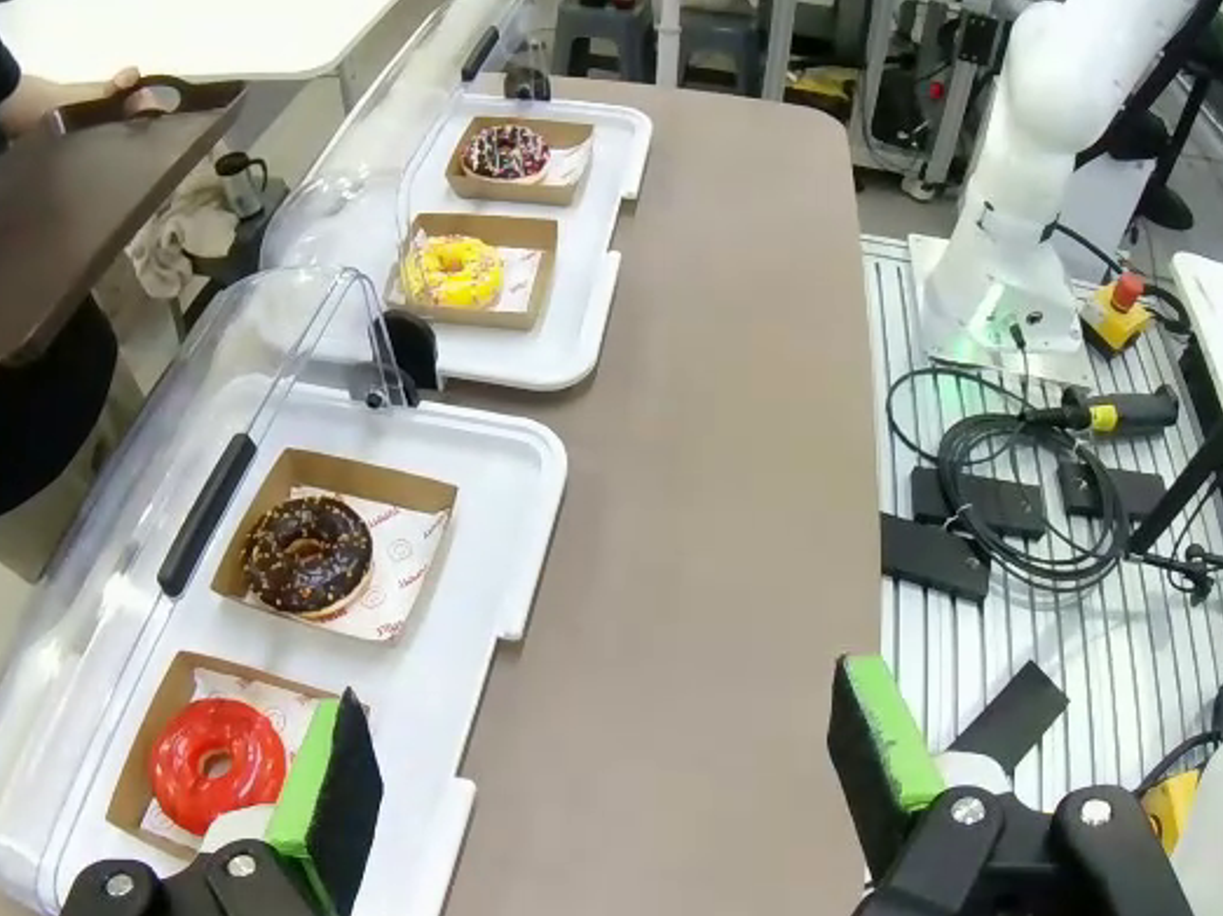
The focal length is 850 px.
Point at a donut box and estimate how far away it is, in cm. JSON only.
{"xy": [404, 507], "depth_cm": 62.4}
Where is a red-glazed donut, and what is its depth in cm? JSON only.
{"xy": [216, 729], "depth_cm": 49.0}
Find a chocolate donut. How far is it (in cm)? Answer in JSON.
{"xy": [305, 558], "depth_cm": 57.2}
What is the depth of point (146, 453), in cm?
46.3
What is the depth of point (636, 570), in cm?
59.5
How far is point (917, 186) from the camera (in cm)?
229.5
